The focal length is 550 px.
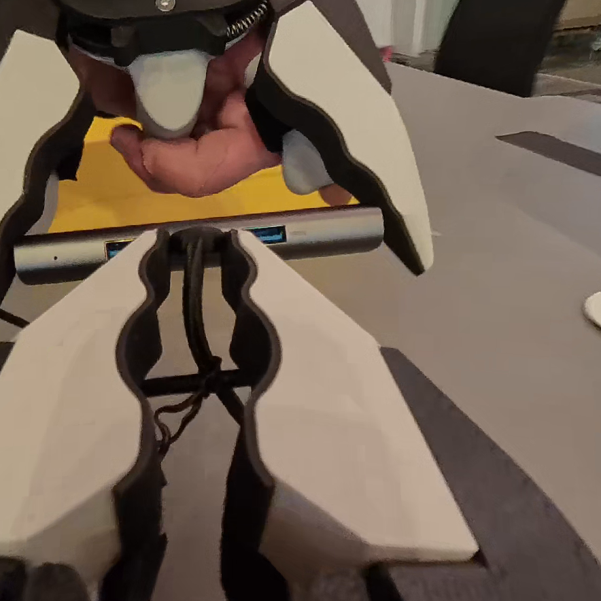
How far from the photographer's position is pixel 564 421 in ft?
0.952

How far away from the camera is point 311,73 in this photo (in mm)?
174

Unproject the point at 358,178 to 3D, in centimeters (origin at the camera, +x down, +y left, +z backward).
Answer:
(-3.9, -1.6, -17.8)

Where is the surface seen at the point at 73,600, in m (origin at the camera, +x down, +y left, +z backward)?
(0.031, 0.024, -0.054)

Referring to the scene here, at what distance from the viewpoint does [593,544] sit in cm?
23.4

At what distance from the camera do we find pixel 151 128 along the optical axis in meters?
0.202

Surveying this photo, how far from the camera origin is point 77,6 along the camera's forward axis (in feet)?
0.505

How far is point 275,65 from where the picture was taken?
0.171m

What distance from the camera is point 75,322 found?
9.2 centimetres

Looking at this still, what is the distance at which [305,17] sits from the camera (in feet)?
0.578

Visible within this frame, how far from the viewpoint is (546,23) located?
3.827ft
